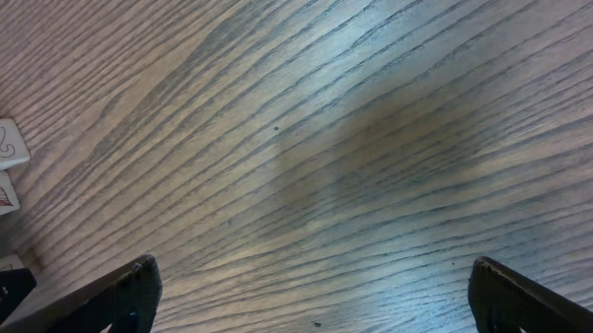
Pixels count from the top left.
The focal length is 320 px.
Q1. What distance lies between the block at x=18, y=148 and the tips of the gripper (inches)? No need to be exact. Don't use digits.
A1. nine inches

